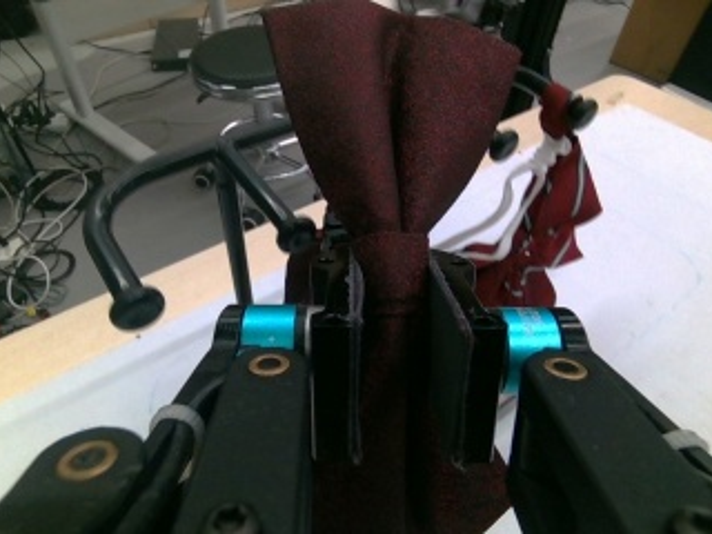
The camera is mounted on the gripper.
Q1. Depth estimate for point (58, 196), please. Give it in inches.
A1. about 54.0 in

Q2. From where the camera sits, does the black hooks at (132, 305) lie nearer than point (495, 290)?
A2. yes

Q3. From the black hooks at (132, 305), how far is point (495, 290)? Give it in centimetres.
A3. about 21.5 cm

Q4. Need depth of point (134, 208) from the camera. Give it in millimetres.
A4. about 1364 mm

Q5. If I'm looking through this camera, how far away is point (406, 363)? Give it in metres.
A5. about 0.089 m

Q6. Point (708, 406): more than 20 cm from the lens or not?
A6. yes

